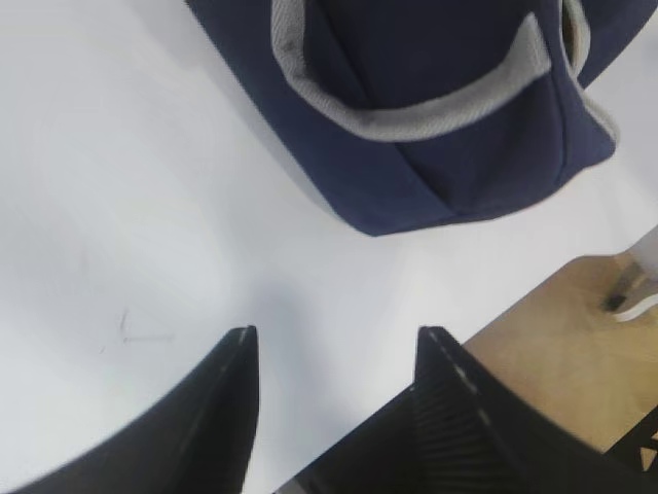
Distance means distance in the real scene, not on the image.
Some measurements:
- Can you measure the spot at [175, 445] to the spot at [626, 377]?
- 154.0 cm
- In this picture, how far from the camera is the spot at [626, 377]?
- 133.8 cm
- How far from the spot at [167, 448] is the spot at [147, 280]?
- 29.2 cm
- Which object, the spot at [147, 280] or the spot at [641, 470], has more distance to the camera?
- the spot at [641, 470]
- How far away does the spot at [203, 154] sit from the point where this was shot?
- 35.8 cm
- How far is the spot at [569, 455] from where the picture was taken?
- 6.9 cm
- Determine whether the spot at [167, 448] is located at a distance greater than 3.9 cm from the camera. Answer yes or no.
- yes
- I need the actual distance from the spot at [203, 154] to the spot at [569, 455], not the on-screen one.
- 32.4 cm
